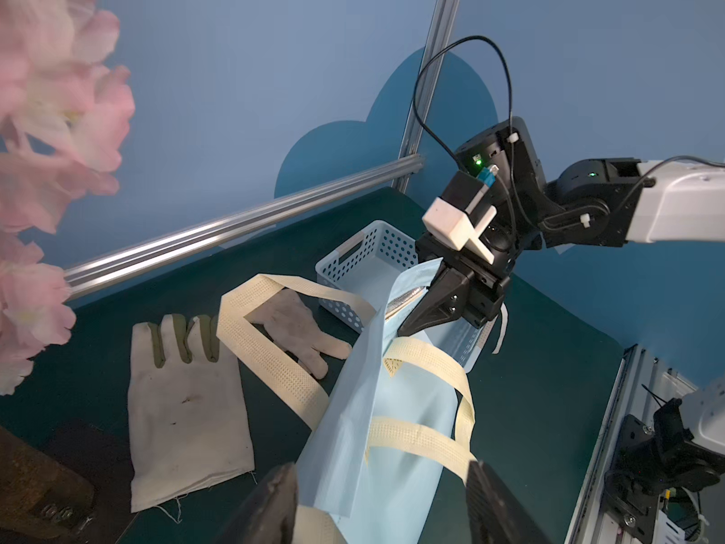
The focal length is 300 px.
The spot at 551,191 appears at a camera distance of 29.5 centimeters.
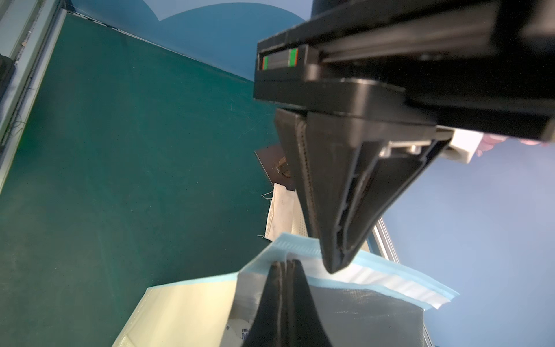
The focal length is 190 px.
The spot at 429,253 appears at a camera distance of 49.7 centimeters.
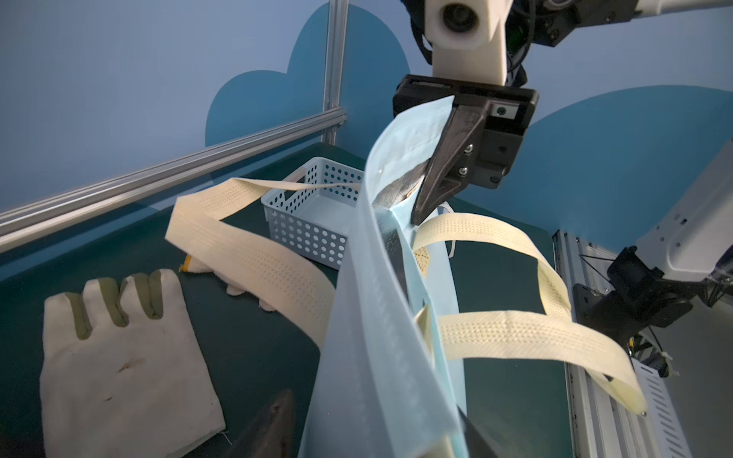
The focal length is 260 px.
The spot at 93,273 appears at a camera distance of 34.8 centimeters.
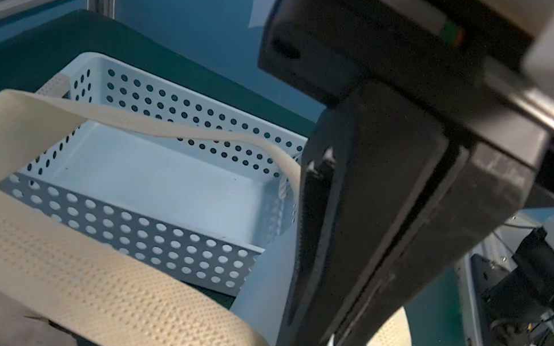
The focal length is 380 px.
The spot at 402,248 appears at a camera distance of 9.9 centimeters.
